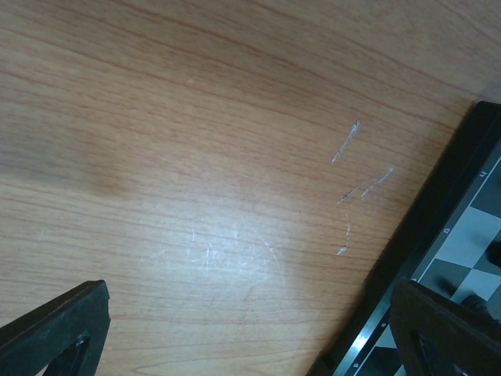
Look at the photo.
approach-axis distance from fingertips to the board at pixel (444, 247): 2.3 in
the board at pixel (444, 247) sideways correction: right: 4.0 in
